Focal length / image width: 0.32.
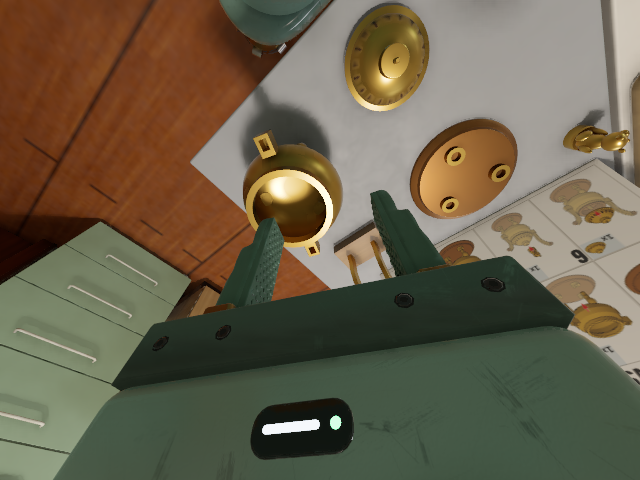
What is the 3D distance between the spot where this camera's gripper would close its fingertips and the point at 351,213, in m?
0.306

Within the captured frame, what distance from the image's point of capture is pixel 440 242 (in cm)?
48.3

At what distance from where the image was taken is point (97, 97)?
3.293 ft

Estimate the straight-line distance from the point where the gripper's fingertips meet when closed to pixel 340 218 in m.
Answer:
0.308

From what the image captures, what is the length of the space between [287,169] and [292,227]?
135mm

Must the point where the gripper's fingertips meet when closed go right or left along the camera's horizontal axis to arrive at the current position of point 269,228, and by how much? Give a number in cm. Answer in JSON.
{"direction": "left", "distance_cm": 3.4}

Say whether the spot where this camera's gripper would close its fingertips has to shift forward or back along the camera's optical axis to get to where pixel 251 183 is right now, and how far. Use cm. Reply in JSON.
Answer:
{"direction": "forward", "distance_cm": 13.7}

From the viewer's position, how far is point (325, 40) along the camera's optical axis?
0.998 ft

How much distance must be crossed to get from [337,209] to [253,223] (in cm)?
11.4

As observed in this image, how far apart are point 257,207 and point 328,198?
0.133 meters

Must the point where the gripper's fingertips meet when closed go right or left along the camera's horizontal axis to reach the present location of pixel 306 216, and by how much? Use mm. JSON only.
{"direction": "left", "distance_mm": 26}

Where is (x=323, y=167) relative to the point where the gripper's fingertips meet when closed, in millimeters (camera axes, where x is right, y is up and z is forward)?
(1, 76, 134)

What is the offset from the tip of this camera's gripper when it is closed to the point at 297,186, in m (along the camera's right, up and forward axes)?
(-0.038, 0.070, 0.210)

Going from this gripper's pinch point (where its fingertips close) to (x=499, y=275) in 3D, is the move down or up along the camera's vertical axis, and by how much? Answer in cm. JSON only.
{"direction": "down", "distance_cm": 2.3}

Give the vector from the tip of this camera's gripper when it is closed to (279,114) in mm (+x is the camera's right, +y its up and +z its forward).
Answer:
(-65, 178, 201)

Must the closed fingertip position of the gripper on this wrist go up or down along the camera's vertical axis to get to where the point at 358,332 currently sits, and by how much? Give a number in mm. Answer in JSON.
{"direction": "down", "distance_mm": 36}

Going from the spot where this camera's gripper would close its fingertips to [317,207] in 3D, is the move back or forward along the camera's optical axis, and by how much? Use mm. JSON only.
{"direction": "forward", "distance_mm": 221}

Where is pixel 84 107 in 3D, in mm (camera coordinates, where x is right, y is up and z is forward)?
(-1051, 592, 1025)

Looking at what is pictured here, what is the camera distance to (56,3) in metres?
0.838

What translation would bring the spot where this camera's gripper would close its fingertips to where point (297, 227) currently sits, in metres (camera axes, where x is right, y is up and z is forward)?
(-0.040, 0.006, 0.231)
